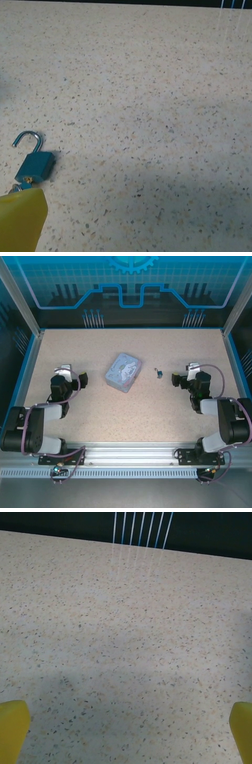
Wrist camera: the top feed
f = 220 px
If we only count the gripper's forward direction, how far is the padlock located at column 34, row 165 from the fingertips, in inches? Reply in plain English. The gripper's remaining advance to be level with the padlock located at column 34, row 165 is 3.0 inches.
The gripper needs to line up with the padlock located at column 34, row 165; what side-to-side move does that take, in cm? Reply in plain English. With respect to the gripper tips, the lateral displacement of the padlock located at column 34, row 165 is 9.9 centimetres left.
